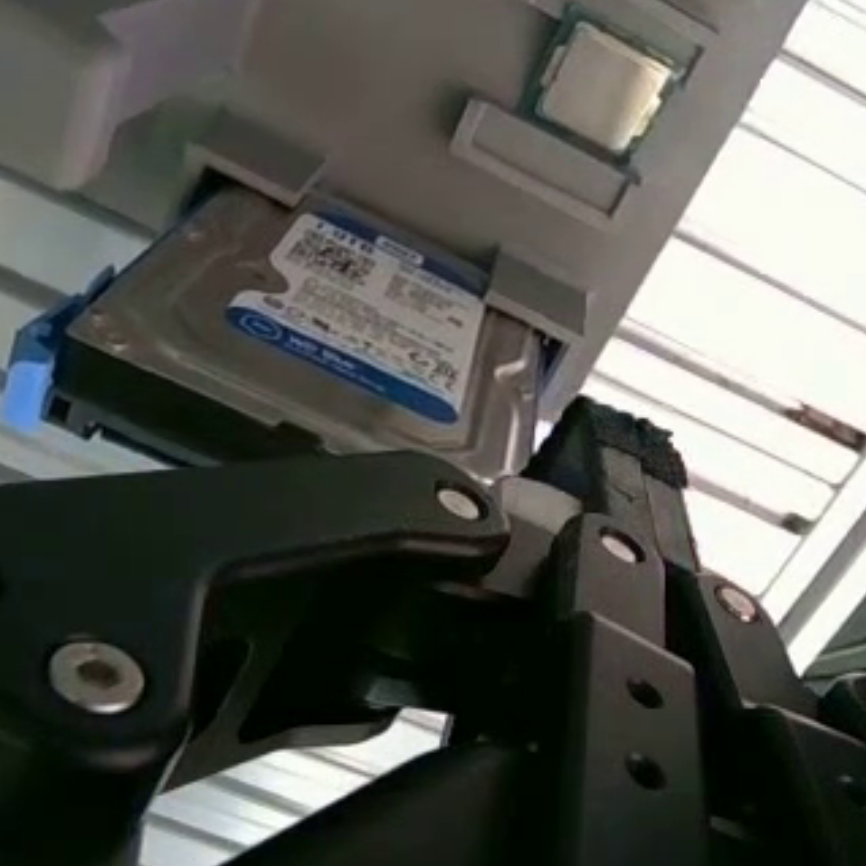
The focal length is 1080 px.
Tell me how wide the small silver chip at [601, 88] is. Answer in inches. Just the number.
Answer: 1.4
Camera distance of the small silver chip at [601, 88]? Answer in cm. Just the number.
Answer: 31.4
